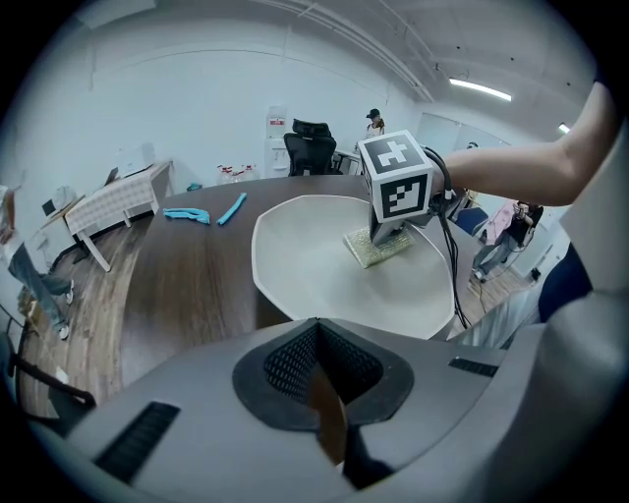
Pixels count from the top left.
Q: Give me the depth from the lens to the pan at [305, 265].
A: 26.8 cm
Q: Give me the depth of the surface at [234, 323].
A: 18.0 cm
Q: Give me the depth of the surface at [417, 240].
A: 25.6 cm
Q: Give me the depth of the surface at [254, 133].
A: 182.3 cm
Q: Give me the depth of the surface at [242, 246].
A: 29.7 cm
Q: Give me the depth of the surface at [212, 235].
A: 30.8 cm
